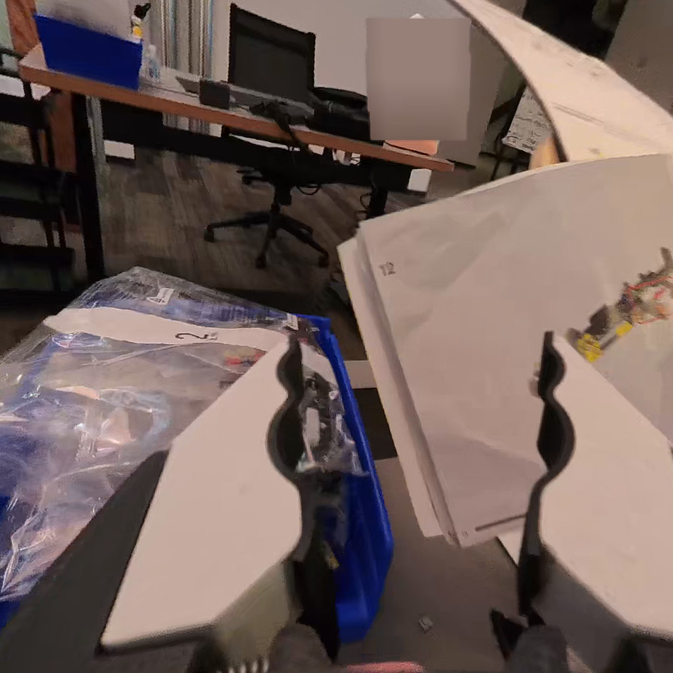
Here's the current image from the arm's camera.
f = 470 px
how much further is the spot at pixel x=258, y=165 than the spot at pixel x=602, y=395 from the cam
Report lengths in m. Answer: 1.507
What's the depth to the blue bin seen at x=365, y=523 in m? Answer: 0.298
Is the spot at pixel x=526, y=323 or the spot at pixel x=375, y=484 the nearer one? Answer: spot at pixel x=526, y=323
What's the z-distance of the spot at pixel x=498, y=318 from the camera in m? Answer: 0.254
